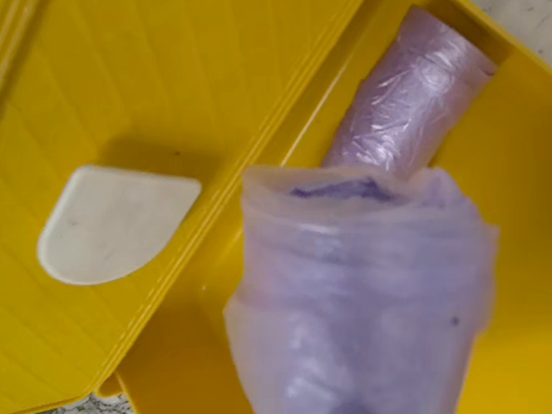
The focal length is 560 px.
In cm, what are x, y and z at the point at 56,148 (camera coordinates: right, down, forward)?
(-4.6, -1.2, 12.7)

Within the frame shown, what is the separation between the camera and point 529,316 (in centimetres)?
18.0

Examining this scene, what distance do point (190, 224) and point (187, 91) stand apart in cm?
5.1

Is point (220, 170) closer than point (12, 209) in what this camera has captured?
No

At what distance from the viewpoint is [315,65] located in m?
0.153

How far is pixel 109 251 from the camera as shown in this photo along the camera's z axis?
15.2 cm

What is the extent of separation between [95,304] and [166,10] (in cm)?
9.3

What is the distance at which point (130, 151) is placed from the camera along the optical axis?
0.454 ft

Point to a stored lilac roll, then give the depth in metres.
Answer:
[406, 96], 0.179 metres

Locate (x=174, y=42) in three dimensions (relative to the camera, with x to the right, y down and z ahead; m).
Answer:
(-0.021, -0.033, 0.123)

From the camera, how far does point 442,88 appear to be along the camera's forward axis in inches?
6.87

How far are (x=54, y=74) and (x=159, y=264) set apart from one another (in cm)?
7.8

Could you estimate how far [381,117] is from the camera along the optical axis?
0.184m

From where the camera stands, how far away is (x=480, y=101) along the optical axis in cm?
19.4

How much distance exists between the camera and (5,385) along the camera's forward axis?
181mm

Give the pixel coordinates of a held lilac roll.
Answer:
(356,312)

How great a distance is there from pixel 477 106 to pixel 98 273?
0.447 feet
